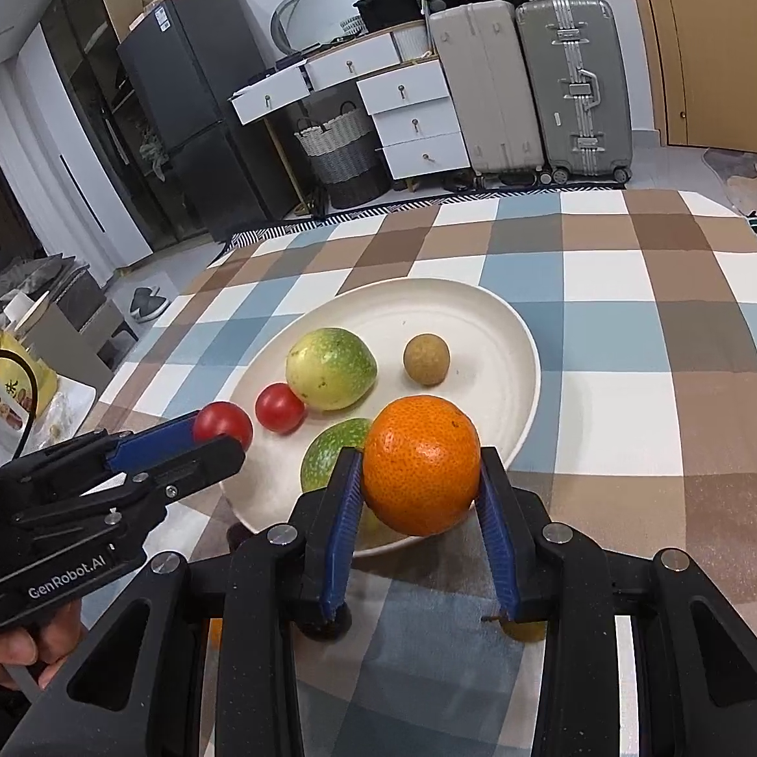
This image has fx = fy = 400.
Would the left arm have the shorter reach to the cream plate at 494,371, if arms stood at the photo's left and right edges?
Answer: no
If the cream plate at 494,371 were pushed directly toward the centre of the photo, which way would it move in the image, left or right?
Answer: left
